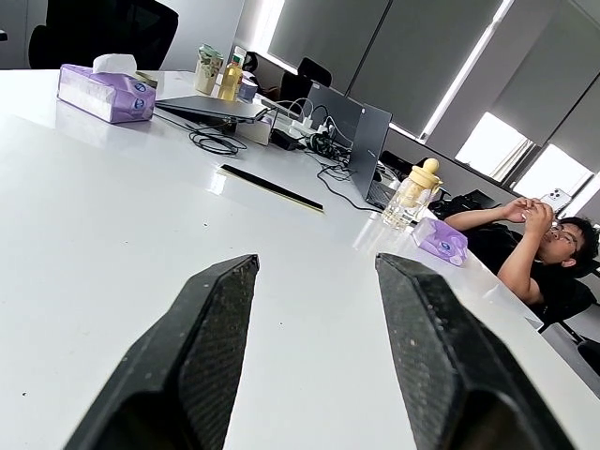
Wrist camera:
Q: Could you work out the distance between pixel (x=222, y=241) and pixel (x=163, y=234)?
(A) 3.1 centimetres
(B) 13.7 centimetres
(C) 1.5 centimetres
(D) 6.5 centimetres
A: (D)
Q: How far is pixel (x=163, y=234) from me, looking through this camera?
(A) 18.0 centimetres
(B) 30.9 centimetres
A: (B)
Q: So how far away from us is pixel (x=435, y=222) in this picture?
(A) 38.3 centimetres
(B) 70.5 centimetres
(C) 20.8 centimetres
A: (B)
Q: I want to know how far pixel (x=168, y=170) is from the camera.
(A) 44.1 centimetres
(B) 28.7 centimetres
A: (A)
